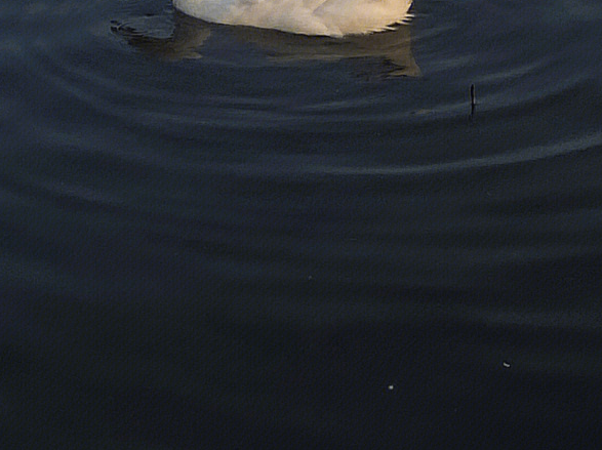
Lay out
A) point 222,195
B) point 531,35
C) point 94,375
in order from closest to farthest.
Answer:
point 94,375 < point 222,195 < point 531,35

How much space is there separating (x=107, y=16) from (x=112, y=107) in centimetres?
136

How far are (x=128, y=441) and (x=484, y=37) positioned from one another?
3619 millimetres

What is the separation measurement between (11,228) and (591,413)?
2600 mm

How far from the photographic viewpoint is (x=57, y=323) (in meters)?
5.47

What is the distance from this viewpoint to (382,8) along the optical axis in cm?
770

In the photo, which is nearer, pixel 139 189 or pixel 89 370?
pixel 89 370

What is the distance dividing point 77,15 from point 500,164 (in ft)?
9.67

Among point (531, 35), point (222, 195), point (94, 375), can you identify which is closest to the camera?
point (94, 375)

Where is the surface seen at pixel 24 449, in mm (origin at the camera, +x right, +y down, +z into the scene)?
(-954, 774, 4853)

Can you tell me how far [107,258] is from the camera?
582 centimetres

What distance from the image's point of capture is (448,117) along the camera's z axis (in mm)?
6778

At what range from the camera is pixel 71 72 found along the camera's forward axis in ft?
24.2

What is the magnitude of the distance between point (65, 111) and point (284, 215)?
1.54 meters

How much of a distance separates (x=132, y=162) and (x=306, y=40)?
1756 millimetres

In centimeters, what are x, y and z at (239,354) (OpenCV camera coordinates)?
(-23, 48, 525)

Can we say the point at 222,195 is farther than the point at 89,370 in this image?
Yes

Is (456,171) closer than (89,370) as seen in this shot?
No

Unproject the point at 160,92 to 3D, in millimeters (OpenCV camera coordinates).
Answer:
(-708, -667, 7158)

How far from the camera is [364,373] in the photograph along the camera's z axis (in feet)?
16.8

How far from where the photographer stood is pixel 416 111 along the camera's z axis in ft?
22.5

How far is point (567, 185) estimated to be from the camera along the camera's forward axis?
6192mm

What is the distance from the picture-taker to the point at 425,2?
816cm
